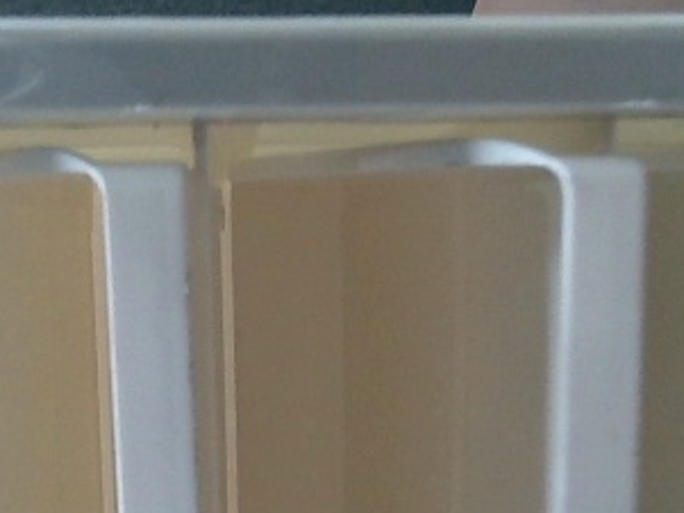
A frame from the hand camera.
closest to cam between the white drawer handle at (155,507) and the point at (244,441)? The white drawer handle at (155,507).
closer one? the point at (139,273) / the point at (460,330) The point at (139,273).
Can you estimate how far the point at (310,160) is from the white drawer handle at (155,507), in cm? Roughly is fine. 6 cm.
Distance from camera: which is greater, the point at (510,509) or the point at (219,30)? The point at (510,509).
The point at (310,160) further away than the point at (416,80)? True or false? True.
